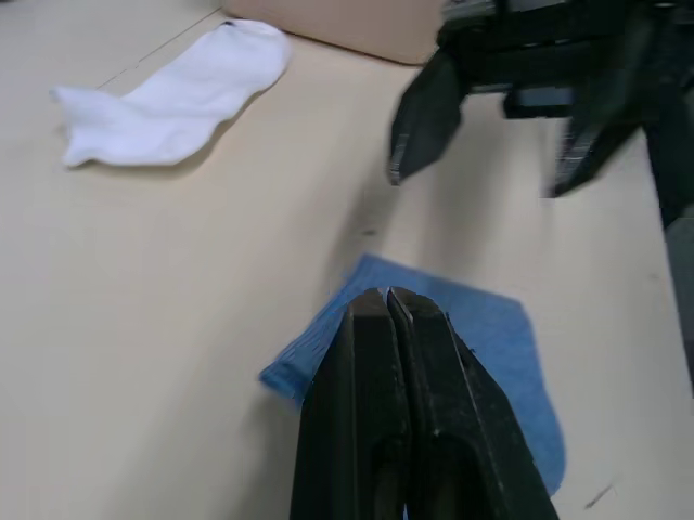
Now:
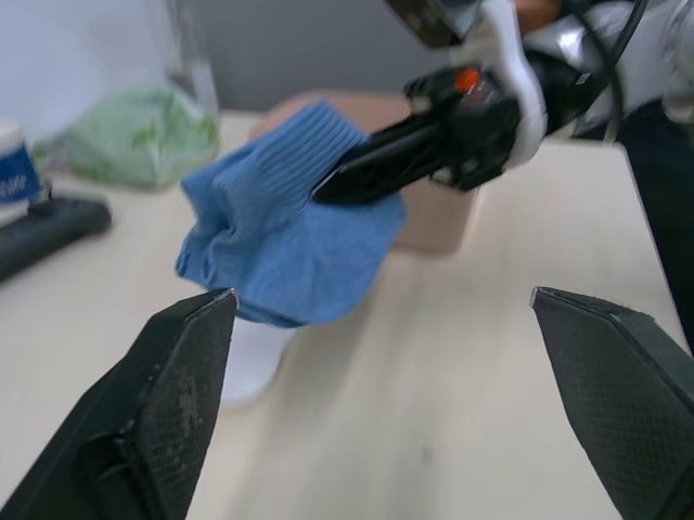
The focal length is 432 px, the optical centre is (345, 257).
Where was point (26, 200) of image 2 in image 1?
out of view
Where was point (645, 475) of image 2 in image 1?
on the gripper
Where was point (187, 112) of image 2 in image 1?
out of view
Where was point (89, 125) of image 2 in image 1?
out of view
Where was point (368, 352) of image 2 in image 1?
[311, 135]
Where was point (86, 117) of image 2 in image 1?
out of view
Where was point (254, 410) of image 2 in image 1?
[176, 174]
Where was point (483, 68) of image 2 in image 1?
out of view
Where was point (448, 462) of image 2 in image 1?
[387, 227]
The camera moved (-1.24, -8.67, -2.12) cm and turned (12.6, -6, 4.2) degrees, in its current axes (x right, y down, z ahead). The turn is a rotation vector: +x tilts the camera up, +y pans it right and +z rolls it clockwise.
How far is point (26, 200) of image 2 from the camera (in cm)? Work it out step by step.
Same point in image 1: out of view, so can't triangulate
Depth by eye: about 52.7 cm
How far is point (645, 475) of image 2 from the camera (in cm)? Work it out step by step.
Same point in image 1: it moves with the camera, so can't triangulate
Depth by eye: about 6.4 cm
